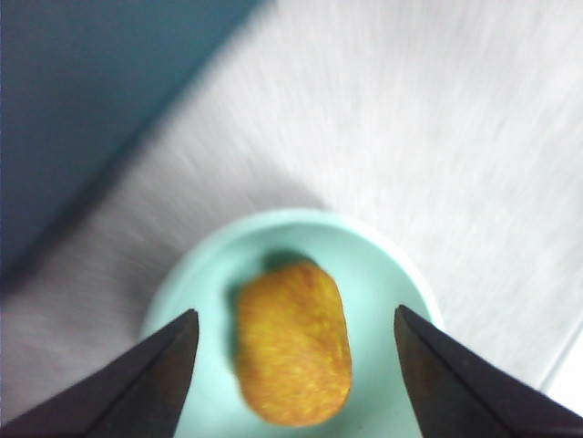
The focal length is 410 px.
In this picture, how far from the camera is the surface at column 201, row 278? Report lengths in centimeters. roughly 21 centimeters
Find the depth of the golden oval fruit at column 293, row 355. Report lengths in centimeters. roughly 17 centimeters
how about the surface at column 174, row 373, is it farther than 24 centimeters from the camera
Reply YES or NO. NO
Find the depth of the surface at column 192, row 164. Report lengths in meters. roughly 0.22 meters
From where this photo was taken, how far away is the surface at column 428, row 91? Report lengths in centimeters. roughly 24 centimeters
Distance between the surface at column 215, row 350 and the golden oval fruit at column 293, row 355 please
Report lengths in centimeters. roughly 6 centimeters
